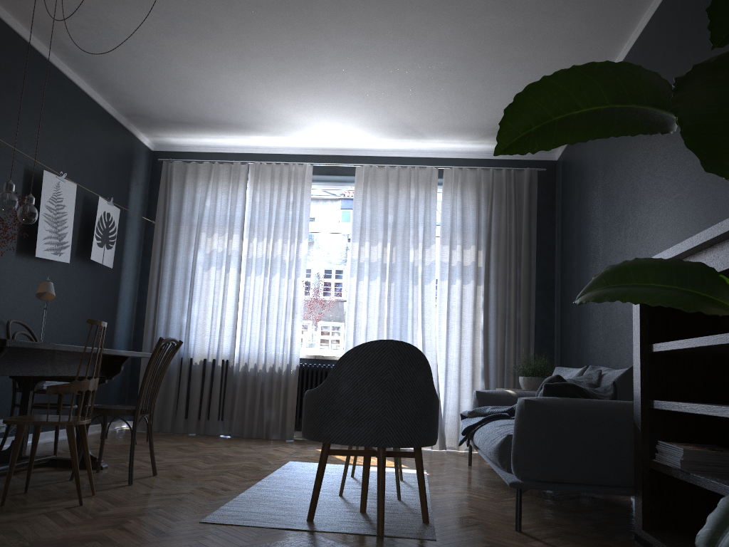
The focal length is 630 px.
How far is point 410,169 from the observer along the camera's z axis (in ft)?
20.9

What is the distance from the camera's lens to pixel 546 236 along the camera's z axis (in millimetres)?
6376

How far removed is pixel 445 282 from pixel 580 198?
1492 millimetres

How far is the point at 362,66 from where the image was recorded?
4.85 m

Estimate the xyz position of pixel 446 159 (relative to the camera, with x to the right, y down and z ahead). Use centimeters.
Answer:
(86, -129, 658)

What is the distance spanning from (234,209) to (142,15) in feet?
7.95

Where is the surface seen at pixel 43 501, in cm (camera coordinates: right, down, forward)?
(-148, 101, 291)

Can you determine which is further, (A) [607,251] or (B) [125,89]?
(B) [125,89]

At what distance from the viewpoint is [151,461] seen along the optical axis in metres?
3.74

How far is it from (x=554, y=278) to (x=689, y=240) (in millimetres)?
4248

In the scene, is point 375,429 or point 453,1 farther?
point 453,1

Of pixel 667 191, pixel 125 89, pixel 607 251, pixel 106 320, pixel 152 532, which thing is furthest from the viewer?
pixel 106 320

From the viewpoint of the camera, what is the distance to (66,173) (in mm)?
5213

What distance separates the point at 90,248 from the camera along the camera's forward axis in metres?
5.63

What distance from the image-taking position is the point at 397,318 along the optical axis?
20.3 ft

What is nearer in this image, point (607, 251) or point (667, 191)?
point (667, 191)

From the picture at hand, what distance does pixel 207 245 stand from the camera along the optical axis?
644 cm

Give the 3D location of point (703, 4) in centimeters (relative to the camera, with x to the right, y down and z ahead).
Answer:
(171, -141, 318)

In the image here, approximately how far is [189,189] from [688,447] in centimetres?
541

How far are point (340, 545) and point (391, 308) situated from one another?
3823 millimetres

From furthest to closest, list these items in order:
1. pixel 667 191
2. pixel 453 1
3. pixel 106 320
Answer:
pixel 106 320 > pixel 453 1 > pixel 667 191

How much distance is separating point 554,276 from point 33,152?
4750mm

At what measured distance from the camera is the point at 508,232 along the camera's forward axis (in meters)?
6.23
